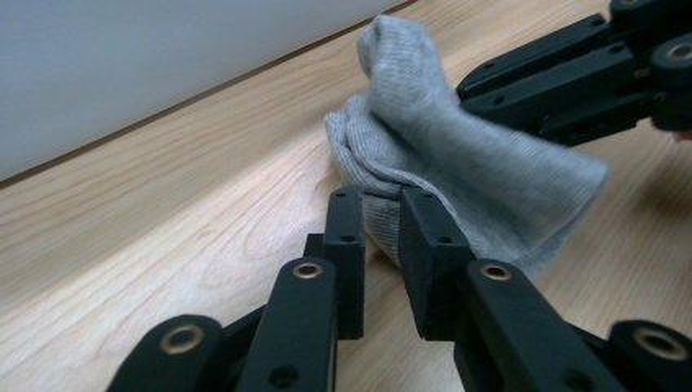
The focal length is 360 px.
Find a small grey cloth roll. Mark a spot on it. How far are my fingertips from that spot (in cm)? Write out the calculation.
Where the fingertips would meet: pixel (376, 219), depth ≈ 11.4 cm
Small grey cloth roll: pixel (514, 183), depth ≈ 8.7 cm
Forward = object depth - fingertip depth = 8.7 - 11.4 = -2.7 cm
Right of the fingertips ≈ 3.2 cm
Down from the fingertips ≈ -1.1 cm
Total distance = √(forward² + right² + down²) = √((-2.7)² + 3.2² + (-1.1)²) = 4.3 cm
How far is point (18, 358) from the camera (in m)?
0.09
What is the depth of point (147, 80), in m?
0.13
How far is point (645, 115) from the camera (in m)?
0.08
